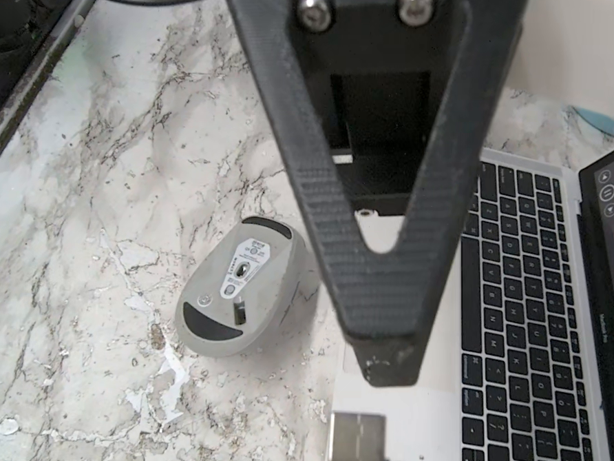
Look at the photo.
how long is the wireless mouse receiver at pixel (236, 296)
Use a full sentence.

Taking its longest dimension, the wireless mouse receiver at pixel (236, 296) measures about 9.8 centimeters.

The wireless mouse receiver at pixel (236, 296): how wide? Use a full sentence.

The real-world width of the wireless mouse receiver at pixel (236, 296) is close to 6.6 centimeters.

